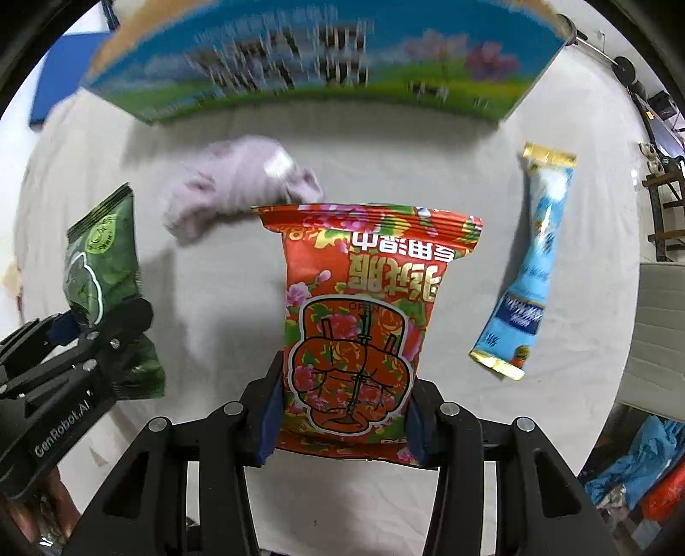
From the look of it, point [215, 404] is 163 mm from the camera.
Seen from the camera, point [483, 386] lies further off than point [367, 439] by about 55 mm.
Out of the box @ [321, 64] and point [437, 404], the one further from the camera is the box @ [321, 64].
Point [155, 323] sits 165 mm from the camera.
The estimated depth of point [263, 418] from the camera is 73 mm.
Along the camera's viewing axis, point [396, 238] is 81 mm out.
The segment joining point [437, 404] and the box @ [321, 64] has a length of 187 mm.
As the crow flies, point [367, 439] to point [155, 323] is 174 mm.
